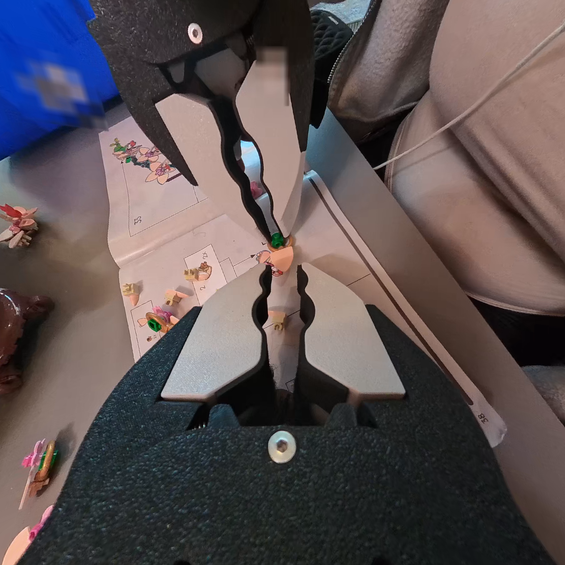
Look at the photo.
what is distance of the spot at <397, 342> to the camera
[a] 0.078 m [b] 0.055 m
[a]

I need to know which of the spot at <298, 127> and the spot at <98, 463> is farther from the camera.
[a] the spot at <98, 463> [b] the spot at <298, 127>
[b]

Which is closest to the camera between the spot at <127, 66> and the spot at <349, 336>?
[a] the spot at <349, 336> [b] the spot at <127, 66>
[a]

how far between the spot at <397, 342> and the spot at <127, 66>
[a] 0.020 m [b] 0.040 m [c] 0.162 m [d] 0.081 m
[c]

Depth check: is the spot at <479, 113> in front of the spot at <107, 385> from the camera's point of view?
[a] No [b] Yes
[b]

